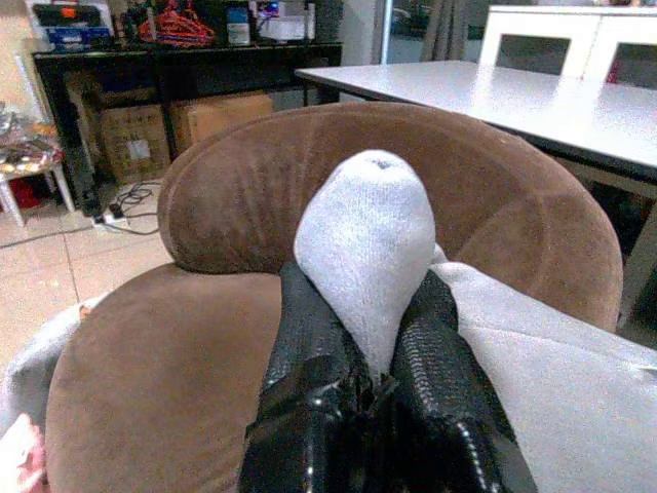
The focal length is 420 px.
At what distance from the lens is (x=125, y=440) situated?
533mm

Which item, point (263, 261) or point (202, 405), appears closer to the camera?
point (202, 405)

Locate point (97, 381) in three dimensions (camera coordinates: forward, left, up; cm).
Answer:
(61.5, 34.3, -20.3)

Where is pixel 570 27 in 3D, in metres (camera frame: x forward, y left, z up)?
(1.133, -0.660, 0.593)

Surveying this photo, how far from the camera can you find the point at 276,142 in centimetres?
83.2

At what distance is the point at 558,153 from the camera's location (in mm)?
633

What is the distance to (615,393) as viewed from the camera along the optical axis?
9.2 cm

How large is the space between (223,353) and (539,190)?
0.511 meters

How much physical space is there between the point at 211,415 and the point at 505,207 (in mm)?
470

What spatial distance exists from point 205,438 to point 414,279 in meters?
0.548

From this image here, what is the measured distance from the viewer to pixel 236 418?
1.824 feet

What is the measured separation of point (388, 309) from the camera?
0.215 feet

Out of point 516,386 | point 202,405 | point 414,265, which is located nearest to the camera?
point 414,265

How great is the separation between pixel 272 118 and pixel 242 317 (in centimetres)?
40.6

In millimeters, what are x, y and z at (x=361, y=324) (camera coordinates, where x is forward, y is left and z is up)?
(65, -5, -12)

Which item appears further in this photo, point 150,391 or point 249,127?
point 249,127

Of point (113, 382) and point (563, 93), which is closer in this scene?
point (113, 382)

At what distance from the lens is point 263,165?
2.725 ft

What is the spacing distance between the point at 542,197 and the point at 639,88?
802 mm

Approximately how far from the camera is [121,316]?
2.411 ft

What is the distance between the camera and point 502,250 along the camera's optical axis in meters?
0.483

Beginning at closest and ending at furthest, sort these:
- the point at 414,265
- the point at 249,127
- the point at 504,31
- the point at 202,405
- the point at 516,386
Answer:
the point at 414,265, the point at 516,386, the point at 202,405, the point at 249,127, the point at 504,31

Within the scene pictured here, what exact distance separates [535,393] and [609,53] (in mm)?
1311
